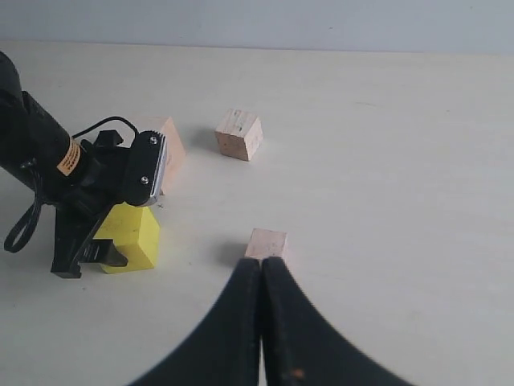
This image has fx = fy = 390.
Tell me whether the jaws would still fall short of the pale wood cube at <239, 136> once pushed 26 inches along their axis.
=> no
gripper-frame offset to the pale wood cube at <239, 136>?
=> left by 1.9 centimetres, down by 6.2 centimetres, forward by 42.6 centimetres
